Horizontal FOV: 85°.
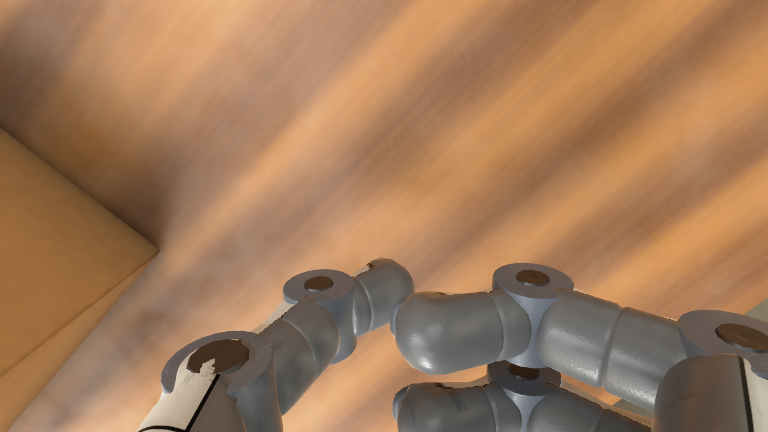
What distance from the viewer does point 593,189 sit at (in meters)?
0.165

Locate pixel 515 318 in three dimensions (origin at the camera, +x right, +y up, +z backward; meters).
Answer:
(0.025, -0.020, -0.081)

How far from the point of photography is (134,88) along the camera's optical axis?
155 millimetres

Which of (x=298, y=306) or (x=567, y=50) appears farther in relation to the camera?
(x=567, y=50)

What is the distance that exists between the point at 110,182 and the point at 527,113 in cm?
16.4

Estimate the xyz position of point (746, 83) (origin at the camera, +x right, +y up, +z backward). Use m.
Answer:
(0.130, 0.047, -0.151)

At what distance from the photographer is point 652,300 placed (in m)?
0.180

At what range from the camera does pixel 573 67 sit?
0.150 meters

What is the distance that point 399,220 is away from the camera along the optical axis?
0.170 meters

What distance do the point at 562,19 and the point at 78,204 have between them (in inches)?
7.46

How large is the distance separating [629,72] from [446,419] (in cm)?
13.6

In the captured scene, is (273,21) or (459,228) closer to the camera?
(273,21)

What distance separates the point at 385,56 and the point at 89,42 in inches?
4.16

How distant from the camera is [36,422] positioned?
0.208 m

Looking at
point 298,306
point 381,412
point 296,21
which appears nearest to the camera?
point 298,306

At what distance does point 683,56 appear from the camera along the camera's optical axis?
149 millimetres

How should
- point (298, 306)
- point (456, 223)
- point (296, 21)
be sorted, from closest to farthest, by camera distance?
point (298, 306) → point (296, 21) → point (456, 223)

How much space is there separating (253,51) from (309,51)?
20 mm

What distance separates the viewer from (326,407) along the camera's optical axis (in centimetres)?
20.2

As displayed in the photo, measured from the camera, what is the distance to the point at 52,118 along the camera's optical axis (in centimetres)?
15.9

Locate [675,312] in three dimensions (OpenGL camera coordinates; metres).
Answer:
(0.126, -0.042, -0.182)

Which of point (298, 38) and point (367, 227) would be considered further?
point (367, 227)

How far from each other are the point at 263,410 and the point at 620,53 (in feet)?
0.517
